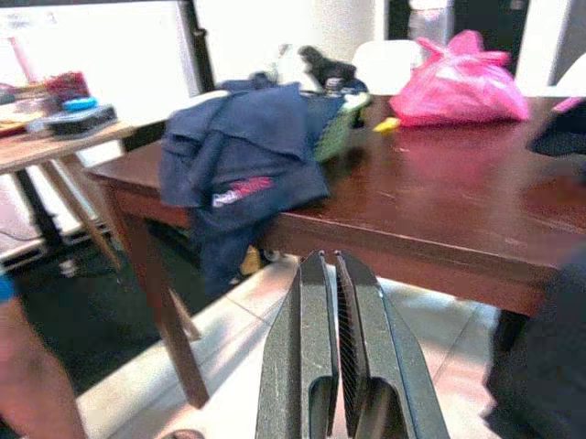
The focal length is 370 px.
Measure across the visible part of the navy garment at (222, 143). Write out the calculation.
Physical size ≈ 18.0 cm
Edge pixels: (186, 107), (287, 210)
Size in the image = √((287 - 186)² + (210 - 107)²) = 144 px
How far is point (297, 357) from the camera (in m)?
0.070
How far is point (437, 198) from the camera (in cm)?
42.8
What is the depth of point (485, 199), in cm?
41.1
